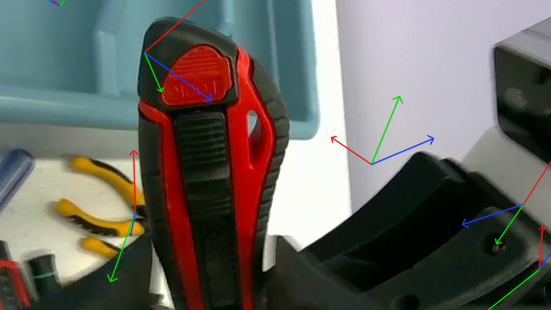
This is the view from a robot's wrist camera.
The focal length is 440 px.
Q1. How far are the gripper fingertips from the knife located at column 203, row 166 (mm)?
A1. about 44 mm

